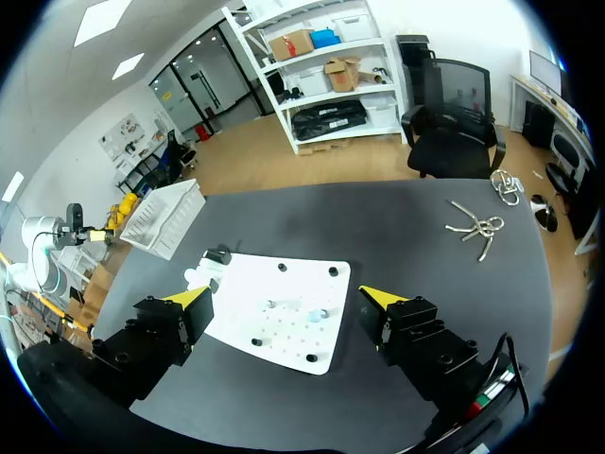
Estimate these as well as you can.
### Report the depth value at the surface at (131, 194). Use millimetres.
2379 millimetres

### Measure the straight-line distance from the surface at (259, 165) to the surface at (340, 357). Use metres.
2.220 metres

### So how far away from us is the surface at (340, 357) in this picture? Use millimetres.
194 millimetres

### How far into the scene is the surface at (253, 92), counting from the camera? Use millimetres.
3183 millimetres

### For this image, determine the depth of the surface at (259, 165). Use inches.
87.4 inches

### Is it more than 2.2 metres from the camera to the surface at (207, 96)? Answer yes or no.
yes

